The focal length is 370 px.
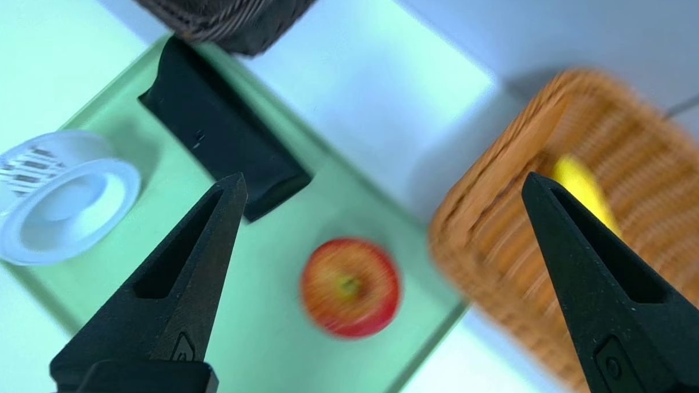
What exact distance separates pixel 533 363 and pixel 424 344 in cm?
9.6

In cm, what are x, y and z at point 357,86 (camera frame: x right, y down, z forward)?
(0.8, -10.8, 36.7)

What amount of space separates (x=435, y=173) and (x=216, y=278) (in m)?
0.28

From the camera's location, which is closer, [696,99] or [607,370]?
[607,370]

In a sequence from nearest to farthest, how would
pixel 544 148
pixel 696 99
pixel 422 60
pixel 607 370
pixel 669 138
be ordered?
1. pixel 607 370
2. pixel 696 99
3. pixel 669 138
4. pixel 544 148
5. pixel 422 60

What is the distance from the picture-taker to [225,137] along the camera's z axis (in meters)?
0.31

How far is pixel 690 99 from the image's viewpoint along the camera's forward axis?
257mm

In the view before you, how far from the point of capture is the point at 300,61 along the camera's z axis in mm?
372

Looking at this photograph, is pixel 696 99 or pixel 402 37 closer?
pixel 696 99

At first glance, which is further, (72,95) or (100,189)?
(72,95)

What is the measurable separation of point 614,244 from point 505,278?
254 mm

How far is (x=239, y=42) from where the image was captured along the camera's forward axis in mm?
324

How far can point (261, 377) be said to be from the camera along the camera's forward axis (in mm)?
310

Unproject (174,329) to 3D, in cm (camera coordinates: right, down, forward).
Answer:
(-3.3, 2.5, 7.1)

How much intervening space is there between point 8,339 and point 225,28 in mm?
316

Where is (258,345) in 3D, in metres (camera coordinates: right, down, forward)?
(-0.078, 0.127, 0.315)

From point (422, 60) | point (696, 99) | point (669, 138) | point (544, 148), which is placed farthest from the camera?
point (422, 60)

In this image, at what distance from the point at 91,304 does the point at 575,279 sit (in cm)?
36.7

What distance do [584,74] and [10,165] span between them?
40.5cm

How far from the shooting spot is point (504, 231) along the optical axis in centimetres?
33.1

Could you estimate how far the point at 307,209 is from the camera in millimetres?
339

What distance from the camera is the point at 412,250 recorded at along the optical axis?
33.4 centimetres

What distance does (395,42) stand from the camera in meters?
0.38
